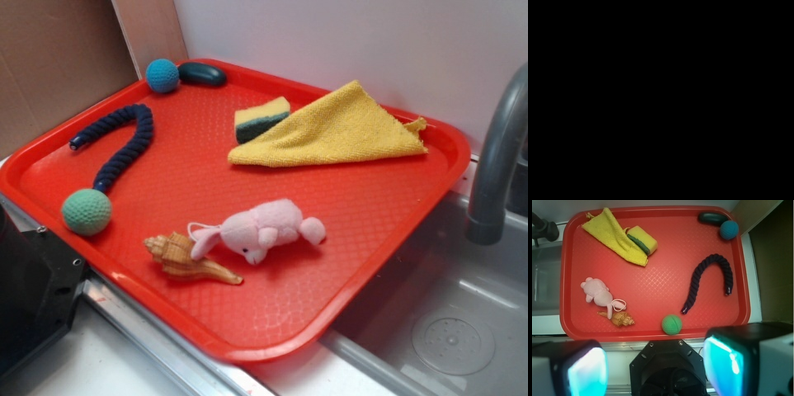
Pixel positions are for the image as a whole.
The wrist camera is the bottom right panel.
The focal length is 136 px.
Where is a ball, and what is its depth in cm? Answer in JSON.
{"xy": [671, 324], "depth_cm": 26.7}
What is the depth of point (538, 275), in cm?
29.5
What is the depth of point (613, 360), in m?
0.28
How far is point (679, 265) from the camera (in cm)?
30.4
